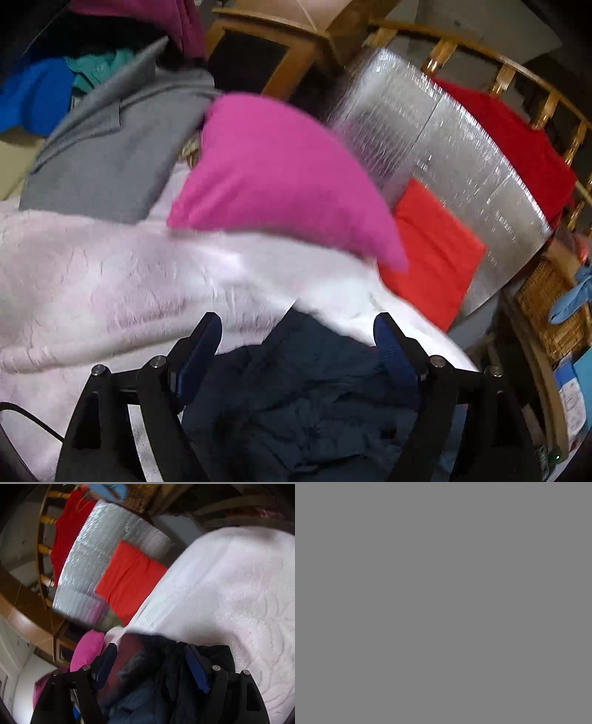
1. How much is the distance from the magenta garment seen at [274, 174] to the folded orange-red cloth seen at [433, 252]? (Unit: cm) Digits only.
57.8
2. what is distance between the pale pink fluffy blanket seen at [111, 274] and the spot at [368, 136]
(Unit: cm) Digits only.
77.5
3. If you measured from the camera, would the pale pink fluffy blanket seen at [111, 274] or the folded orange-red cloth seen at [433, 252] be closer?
pale pink fluffy blanket
